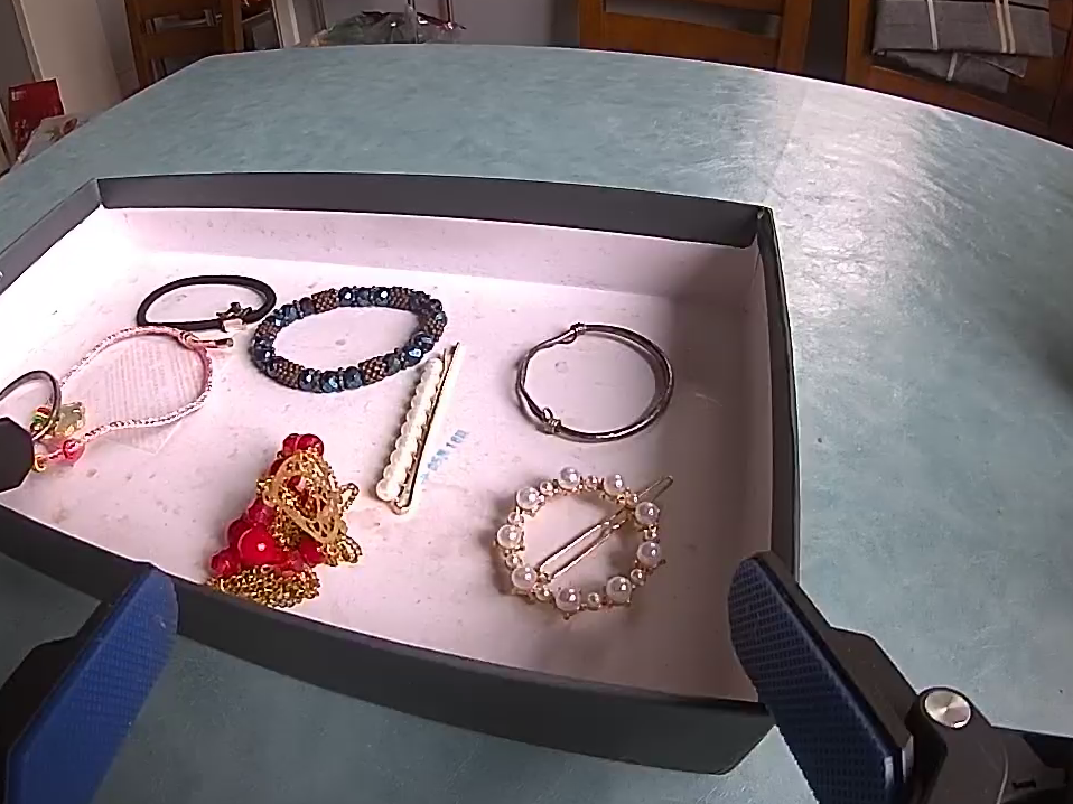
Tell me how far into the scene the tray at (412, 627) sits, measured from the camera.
about 15.4cm
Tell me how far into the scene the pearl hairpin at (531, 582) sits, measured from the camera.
about 15.4cm
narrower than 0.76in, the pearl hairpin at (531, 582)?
no
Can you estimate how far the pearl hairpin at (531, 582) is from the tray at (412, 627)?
about 3.0cm
